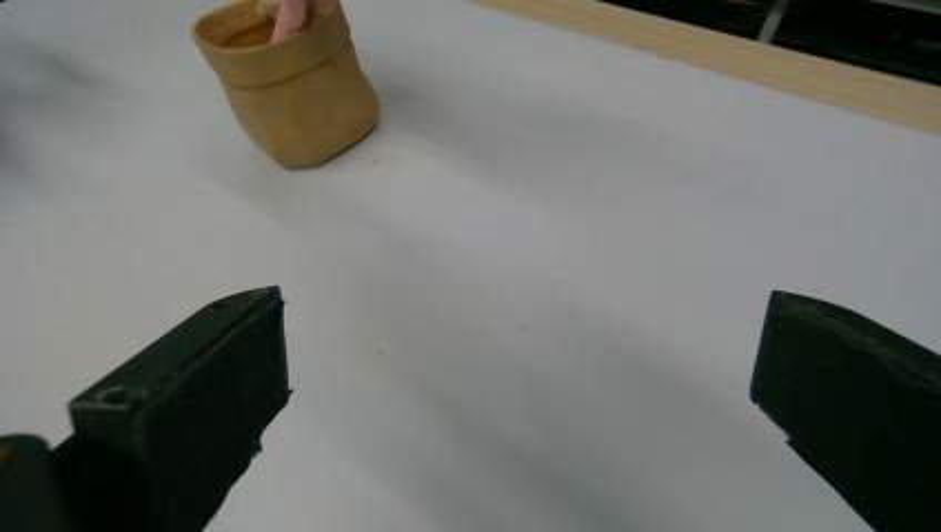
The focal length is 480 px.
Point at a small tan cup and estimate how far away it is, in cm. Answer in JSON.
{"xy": [296, 83], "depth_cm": 25.0}
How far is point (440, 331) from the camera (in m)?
0.219
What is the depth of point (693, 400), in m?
0.190
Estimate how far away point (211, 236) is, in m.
0.264
